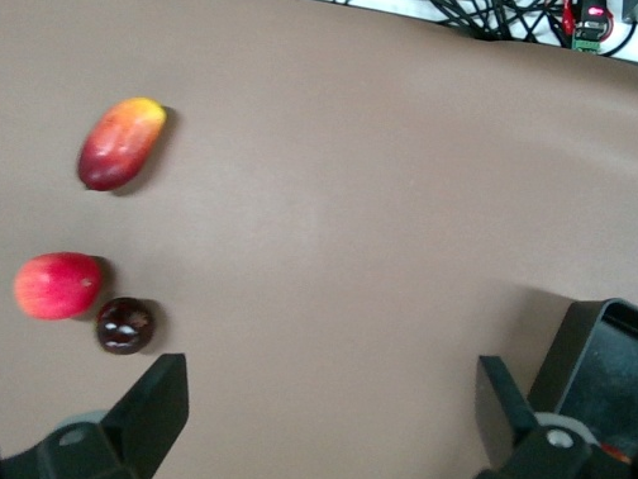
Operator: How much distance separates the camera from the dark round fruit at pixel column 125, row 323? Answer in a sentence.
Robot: The camera is separated from the dark round fruit at pixel column 125, row 323 by 51.1 cm.
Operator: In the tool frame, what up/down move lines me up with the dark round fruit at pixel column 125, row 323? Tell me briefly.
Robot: Shift 10.2 cm down.
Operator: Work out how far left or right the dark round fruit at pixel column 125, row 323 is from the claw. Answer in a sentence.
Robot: For the fingers to line up with the dark round fruit at pixel column 125, row 323, the hand should shift 23.8 cm to the left.
